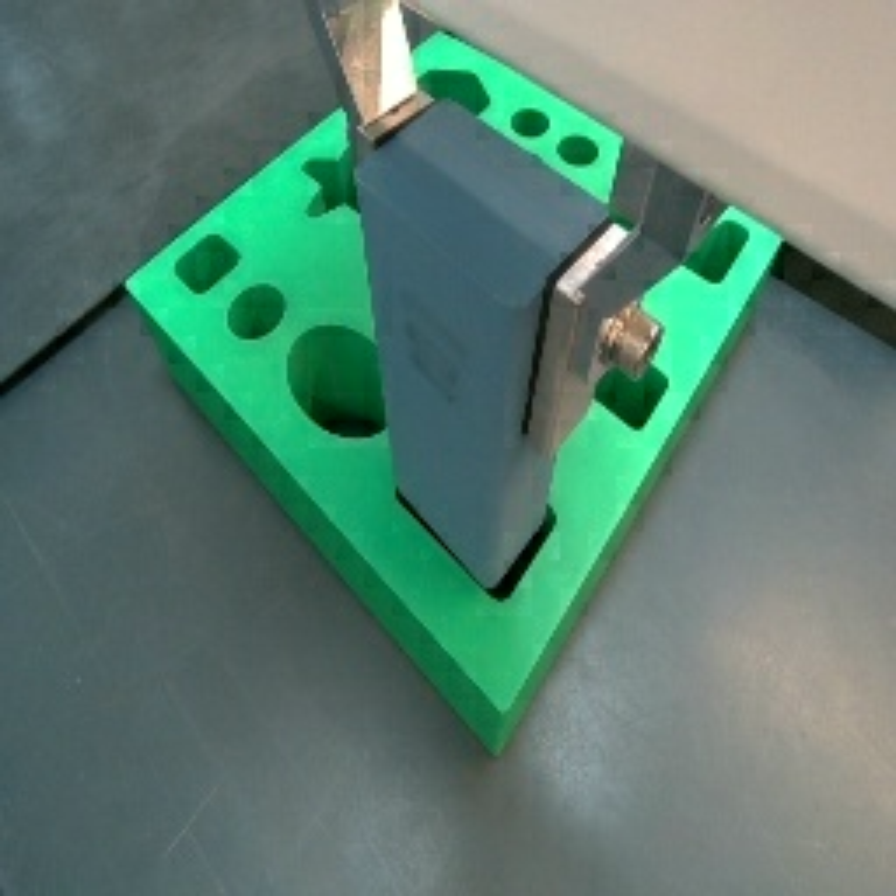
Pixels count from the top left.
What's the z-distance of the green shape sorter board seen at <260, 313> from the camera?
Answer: 264 mm.
